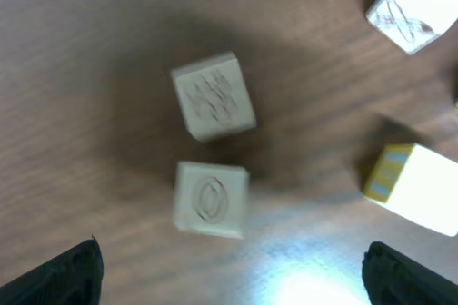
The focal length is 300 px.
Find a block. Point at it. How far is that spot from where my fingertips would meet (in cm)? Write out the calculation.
Where the fingertips would meet: pixel (230, 257), depth ~ 9.5 cm
Block: pixel (422, 185), depth ~ 12.8 cm
Ahead = object depth - fingertip depth = 12.8 - 9.5 = 3.3 cm
Right of the fingertips ~ 8.4 cm
Down from the fingertips ~ -1.9 cm
Straight-line distance = sqrt(ahead**2 + right**2 + down**2) = sqrt(3.3**2 + 8.4**2 + (-1.9)**2) = 9.2 cm
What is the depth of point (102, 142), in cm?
16.9
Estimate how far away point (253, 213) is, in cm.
16.3
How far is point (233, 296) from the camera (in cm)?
16.2
